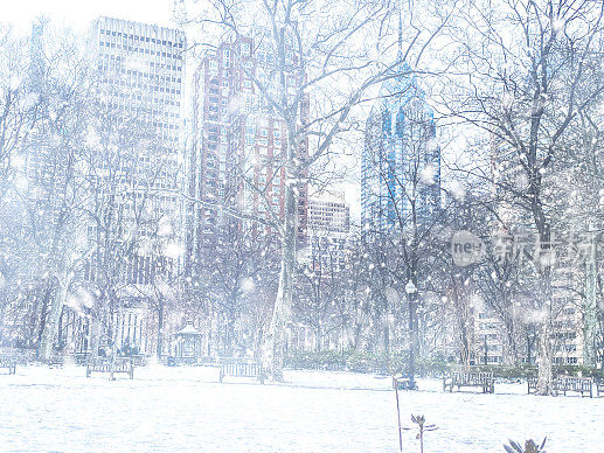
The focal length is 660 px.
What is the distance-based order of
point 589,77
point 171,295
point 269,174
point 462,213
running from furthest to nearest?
point 171,295 → point 462,213 → point 269,174 → point 589,77

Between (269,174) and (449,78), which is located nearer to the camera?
(449,78)

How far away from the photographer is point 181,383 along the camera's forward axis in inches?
925

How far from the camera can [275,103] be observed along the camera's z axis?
24.5 m

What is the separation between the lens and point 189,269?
5475 cm

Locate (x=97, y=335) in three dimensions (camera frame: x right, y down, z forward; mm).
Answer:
(-12902, 6893, 40455)

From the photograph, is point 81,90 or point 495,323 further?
point 495,323

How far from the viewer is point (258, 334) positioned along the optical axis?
53635mm

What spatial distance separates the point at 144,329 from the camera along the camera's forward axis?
245 feet

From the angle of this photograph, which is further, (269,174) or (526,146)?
(269,174)

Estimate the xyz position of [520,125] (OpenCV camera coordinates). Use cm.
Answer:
(814, -377, 2568)

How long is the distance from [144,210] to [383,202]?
1479 cm

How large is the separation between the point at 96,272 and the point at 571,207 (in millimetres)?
29117

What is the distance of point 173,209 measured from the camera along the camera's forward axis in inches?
1863

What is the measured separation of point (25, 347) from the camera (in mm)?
42871

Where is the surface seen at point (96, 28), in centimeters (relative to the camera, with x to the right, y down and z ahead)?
(-1345, -1296, 4250)

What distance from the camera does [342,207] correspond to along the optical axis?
174 feet

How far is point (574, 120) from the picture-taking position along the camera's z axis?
26.4 metres

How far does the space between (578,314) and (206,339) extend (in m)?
41.0

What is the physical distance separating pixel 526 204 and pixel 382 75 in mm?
6778

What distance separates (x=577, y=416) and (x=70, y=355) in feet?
97.7

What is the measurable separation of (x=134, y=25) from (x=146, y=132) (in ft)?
117

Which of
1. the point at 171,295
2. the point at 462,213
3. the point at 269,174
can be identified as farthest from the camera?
the point at 171,295
